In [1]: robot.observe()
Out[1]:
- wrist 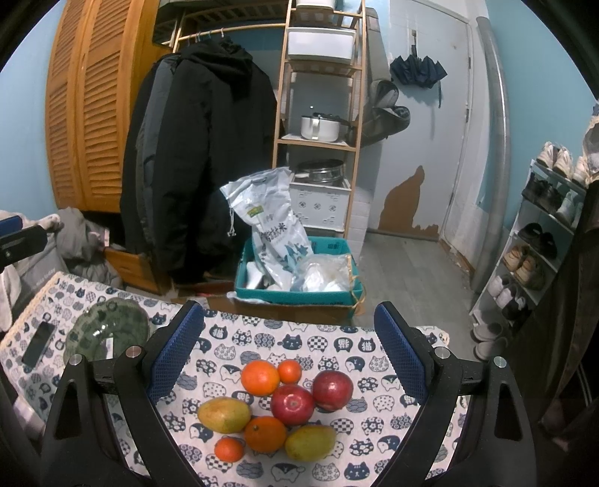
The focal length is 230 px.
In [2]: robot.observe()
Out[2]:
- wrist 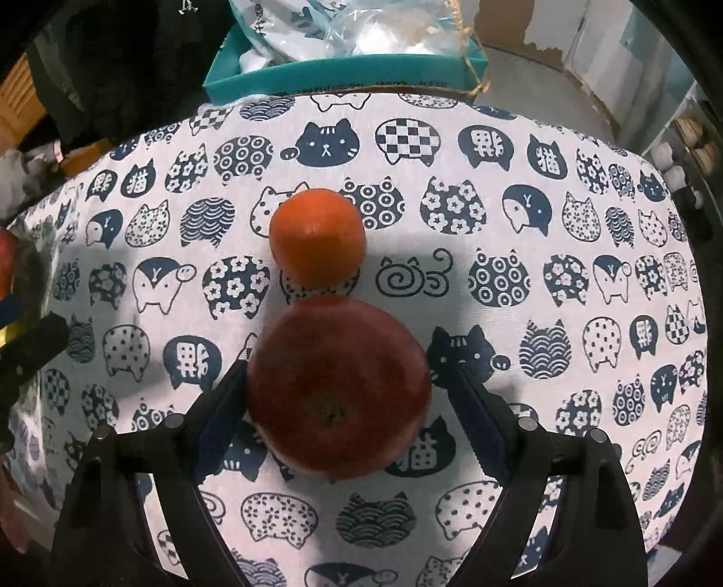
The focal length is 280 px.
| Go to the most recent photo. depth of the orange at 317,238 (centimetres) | 11 |
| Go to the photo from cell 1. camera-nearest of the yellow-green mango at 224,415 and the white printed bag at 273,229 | yellow-green mango |
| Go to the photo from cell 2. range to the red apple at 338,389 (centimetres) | 8 |
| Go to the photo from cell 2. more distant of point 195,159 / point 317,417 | point 195,159 |
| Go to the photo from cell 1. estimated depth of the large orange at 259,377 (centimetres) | 32 |
